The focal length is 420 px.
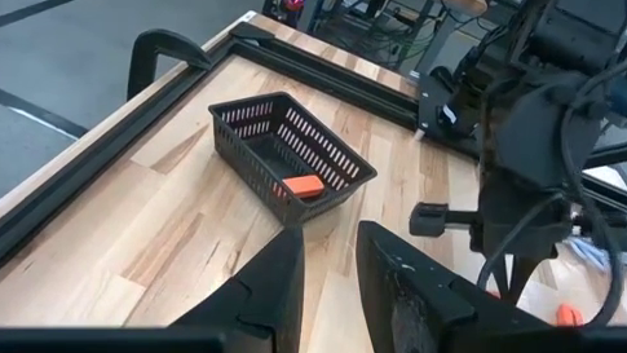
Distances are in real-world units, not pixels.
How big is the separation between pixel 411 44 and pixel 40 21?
7.060 feet

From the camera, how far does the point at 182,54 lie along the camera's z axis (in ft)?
1.748

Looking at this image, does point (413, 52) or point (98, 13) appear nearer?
point (98, 13)

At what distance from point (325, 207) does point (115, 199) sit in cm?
19.7

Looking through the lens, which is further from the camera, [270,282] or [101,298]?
[101,298]

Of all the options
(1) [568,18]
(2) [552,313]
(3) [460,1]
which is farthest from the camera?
(3) [460,1]

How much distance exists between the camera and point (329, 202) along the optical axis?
0.413 meters

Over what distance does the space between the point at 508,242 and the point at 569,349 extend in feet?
1.083

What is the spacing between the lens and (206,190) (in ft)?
1.356

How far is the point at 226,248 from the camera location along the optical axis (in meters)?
0.370

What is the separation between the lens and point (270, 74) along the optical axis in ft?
2.073

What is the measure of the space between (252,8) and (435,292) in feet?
10.599

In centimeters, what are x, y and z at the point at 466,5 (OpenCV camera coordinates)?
(60.3, -67.7, 165.9)

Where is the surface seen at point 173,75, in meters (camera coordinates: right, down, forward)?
(-0.175, -0.127, 0.515)

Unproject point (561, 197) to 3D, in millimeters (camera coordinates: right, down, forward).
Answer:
(187, 15, 323)

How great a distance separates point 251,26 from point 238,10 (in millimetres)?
2414

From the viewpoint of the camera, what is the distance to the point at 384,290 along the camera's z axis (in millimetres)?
82

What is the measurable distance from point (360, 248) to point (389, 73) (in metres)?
0.734

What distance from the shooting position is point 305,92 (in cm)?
62.8

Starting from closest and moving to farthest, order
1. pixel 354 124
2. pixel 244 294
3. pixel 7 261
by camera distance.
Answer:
1. pixel 244 294
2. pixel 7 261
3. pixel 354 124

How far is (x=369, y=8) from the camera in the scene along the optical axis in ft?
9.318

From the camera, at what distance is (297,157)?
1.622 ft

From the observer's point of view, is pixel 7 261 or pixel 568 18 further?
pixel 568 18
